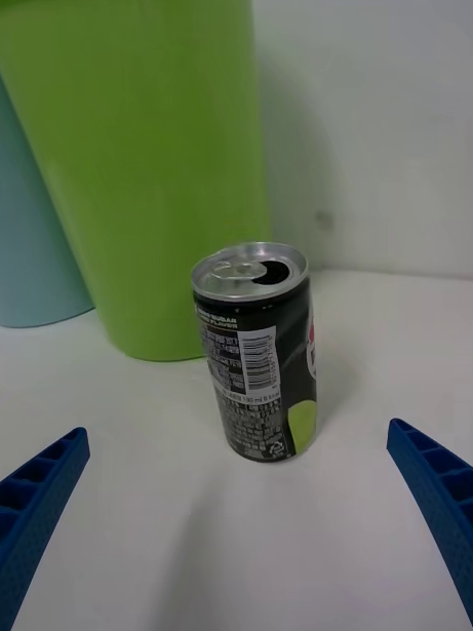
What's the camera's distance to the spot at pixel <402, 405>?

~23.2 cm

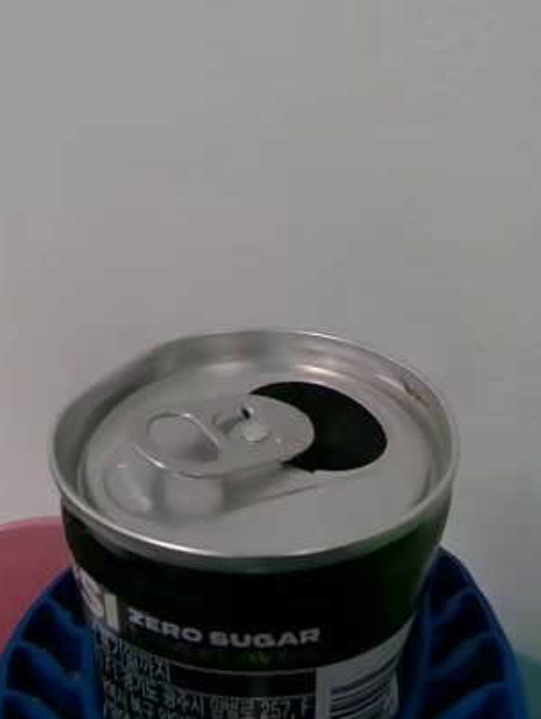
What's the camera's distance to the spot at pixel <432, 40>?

~16.8 cm

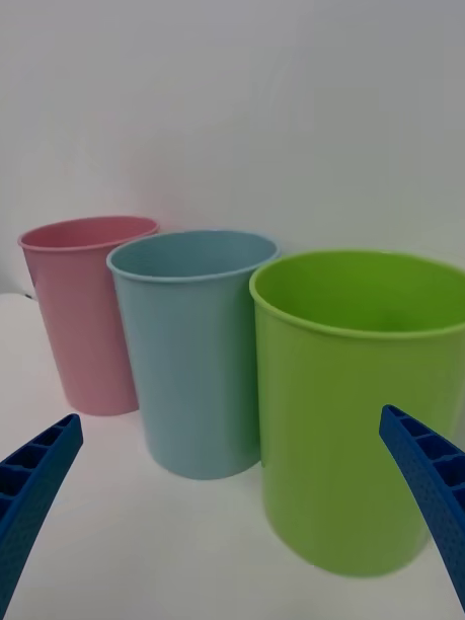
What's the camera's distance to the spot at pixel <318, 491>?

~29.0 cm

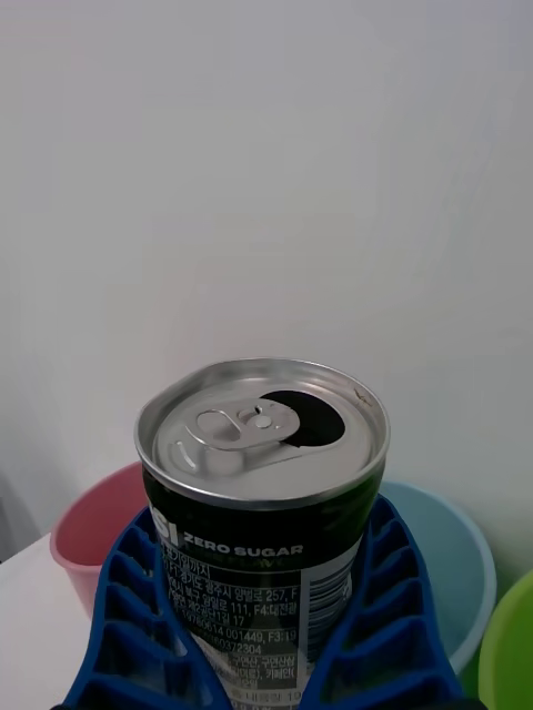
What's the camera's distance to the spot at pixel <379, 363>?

~28.1 cm

